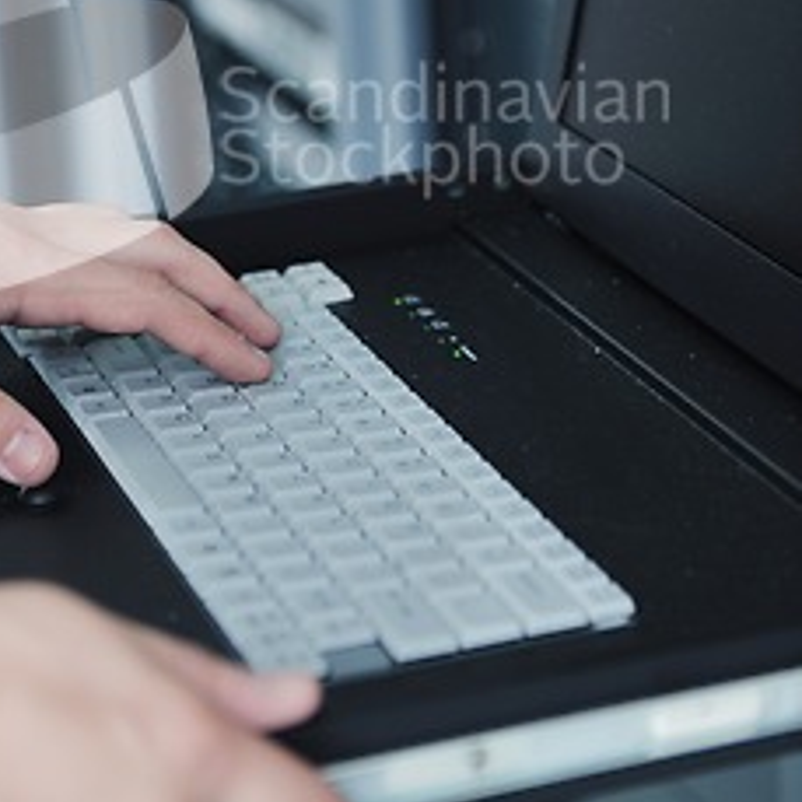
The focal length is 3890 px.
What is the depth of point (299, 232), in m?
1.53
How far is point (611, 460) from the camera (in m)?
1.31
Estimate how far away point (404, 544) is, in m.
1.24
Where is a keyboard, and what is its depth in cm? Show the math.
Position in the image: (323, 495)
Opposite edges: (15, 334), (625, 621)
Apparent size = sqrt((625 - 15)^2 + (621 - 334)^2) = 674 px
Physical size: about 22.0 cm
Distance = focal length * physical size / apparent size = 3890 * 22.0 / 674 = 127.0 cm
